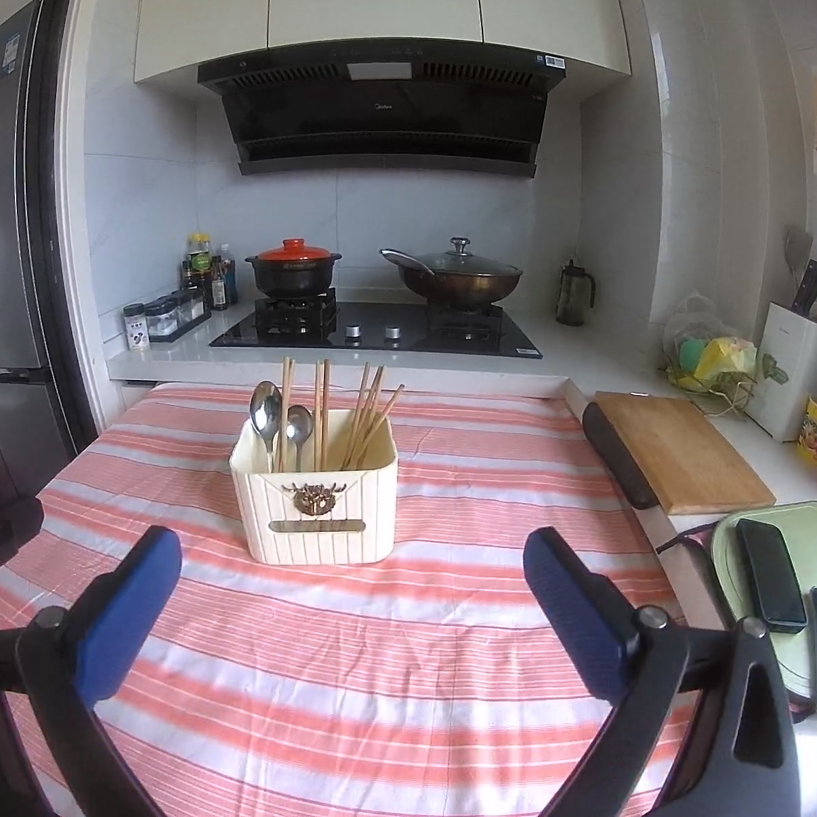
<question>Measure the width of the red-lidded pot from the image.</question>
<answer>Maybe 0.205 meters.</answer>
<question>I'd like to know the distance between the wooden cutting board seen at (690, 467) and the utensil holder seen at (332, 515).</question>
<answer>It comes to 0.478 meters.</answer>
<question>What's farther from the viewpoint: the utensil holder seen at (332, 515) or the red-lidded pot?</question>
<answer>The red-lidded pot is further away.</answer>
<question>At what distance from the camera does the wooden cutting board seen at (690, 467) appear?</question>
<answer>Maybe 0.419 meters.</answer>
